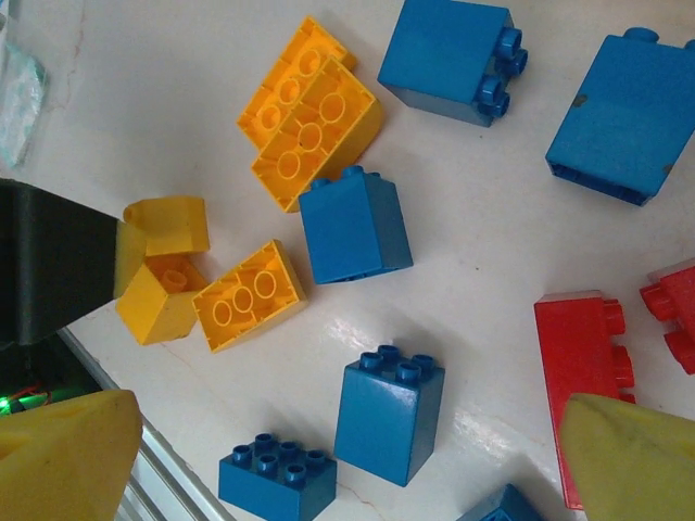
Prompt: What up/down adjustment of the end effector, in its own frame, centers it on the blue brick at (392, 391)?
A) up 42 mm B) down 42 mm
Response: B)

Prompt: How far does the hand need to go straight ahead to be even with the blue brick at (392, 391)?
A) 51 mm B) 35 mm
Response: A)

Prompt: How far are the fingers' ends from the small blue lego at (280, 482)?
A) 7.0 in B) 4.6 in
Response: B)

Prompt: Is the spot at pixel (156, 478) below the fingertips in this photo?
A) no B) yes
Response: B)

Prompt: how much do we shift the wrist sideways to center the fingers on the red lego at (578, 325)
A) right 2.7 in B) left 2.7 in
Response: A)

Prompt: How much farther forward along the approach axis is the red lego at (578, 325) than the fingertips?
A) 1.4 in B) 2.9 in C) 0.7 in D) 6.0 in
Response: A)

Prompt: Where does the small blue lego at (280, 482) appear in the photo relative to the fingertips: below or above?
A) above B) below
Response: B)

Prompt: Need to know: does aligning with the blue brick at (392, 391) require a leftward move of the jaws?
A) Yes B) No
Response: B)

